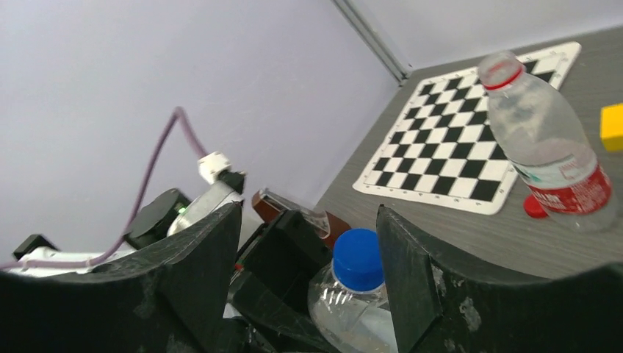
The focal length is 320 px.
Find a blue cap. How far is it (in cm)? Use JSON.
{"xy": [358, 268], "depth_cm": 16.2}
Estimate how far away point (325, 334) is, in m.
0.21
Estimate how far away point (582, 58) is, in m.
0.48
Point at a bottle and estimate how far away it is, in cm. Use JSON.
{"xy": [537, 130], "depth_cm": 26.4}
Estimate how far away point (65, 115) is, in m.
0.62
